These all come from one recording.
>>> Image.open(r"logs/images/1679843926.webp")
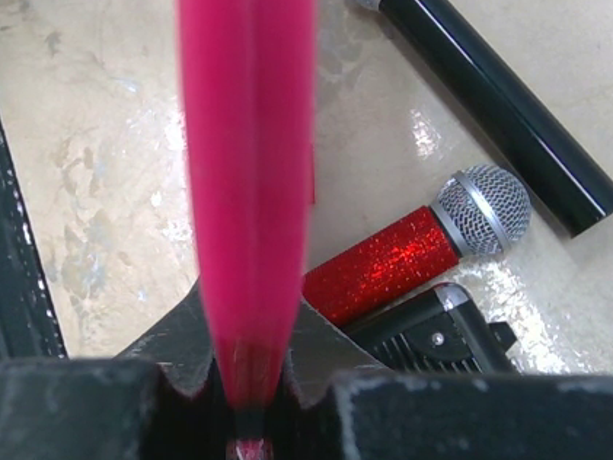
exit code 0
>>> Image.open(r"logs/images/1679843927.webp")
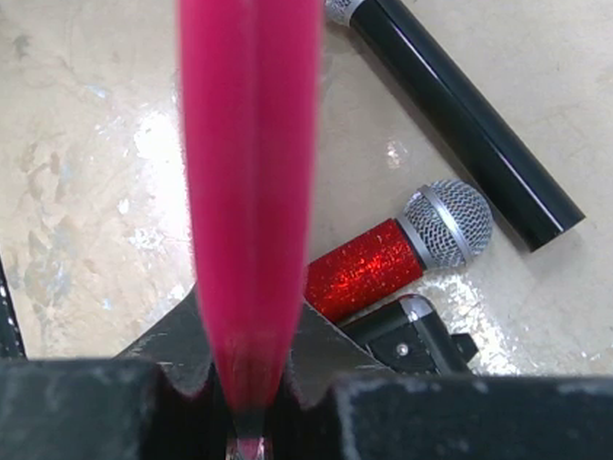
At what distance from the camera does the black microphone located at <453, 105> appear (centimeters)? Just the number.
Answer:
34.4
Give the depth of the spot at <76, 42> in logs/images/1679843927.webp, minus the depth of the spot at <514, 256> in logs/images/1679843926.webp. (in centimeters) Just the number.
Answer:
9.7
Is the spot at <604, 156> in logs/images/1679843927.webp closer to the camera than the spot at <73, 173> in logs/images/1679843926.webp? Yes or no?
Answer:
yes
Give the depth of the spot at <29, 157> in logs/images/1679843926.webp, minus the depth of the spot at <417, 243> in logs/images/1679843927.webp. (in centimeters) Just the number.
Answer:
12.4
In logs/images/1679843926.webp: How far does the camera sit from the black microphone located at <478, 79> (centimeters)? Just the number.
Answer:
34.0
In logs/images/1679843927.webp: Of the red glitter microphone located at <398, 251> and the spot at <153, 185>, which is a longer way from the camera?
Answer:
spot at <153, 185>
